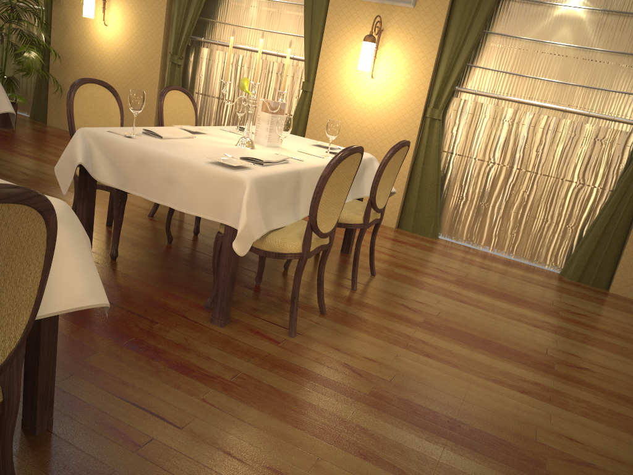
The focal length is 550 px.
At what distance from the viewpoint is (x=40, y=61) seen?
6651 millimetres

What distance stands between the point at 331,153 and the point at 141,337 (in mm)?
1775

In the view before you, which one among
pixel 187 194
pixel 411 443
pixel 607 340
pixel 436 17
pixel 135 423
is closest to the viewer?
pixel 135 423

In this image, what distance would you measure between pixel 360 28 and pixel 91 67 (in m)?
3.29

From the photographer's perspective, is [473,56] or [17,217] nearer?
[17,217]

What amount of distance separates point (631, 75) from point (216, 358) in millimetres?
3935

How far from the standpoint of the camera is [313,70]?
5.19 metres

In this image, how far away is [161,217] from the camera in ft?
13.4

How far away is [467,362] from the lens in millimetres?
2781

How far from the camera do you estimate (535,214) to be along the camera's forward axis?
4.75m

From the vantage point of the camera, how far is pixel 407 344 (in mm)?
2838

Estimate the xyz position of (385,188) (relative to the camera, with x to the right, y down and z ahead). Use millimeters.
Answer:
(431, -307, 3428)

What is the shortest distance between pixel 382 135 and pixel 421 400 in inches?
123

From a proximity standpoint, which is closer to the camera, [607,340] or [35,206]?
[35,206]

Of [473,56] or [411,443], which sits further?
[473,56]

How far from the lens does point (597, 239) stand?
14.5ft

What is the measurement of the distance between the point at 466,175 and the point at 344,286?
2.07 meters

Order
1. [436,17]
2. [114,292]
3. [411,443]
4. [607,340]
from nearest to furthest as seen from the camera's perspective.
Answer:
[411,443] < [114,292] < [607,340] < [436,17]

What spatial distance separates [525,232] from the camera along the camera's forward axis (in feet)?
15.8

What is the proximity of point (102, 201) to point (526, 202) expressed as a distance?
3.51 m

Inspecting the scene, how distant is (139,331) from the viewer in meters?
2.46

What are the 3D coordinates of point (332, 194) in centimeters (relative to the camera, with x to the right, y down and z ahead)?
(7, -20, 261)

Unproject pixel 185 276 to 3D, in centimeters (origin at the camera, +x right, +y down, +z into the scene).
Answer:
(-75, 22, 313)
